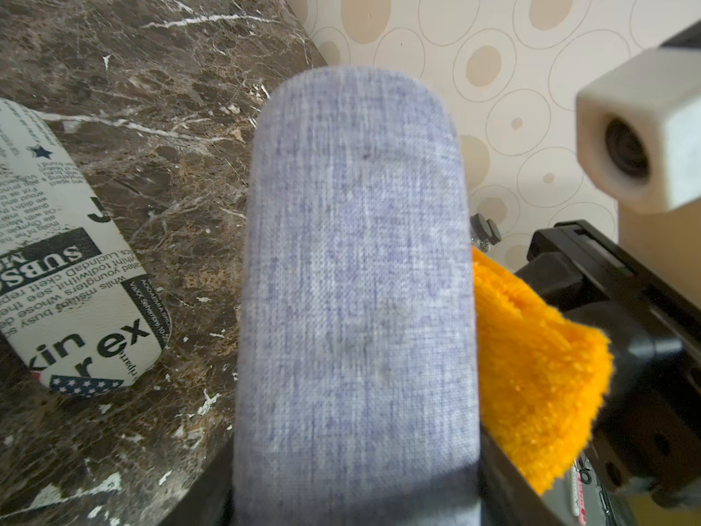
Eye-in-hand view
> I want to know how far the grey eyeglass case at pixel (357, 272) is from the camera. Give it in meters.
approx. 0.068 meters
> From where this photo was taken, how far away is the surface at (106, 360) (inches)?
approx. 5.7 inches
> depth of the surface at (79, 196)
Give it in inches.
approx. 6.3 inches
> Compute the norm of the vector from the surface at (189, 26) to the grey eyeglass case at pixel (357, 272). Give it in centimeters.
approx. 40.8 centimeters
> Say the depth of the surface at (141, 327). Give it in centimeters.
approx. 15.9 centimeters
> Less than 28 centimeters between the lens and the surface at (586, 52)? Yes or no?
no
